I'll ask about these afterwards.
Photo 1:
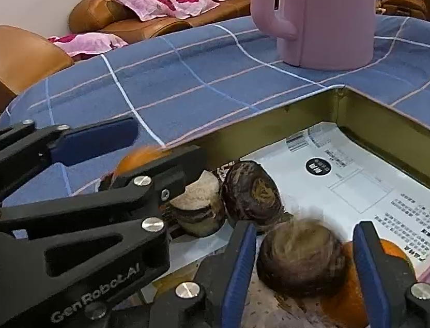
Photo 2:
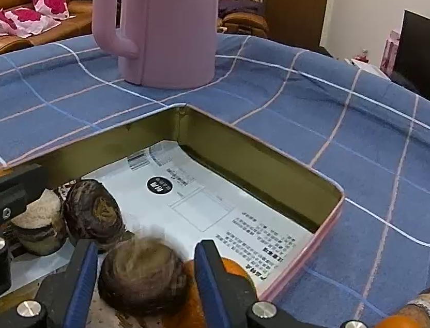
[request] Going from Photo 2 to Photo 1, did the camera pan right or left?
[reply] left
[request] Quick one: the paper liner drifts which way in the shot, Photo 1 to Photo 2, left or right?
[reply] left
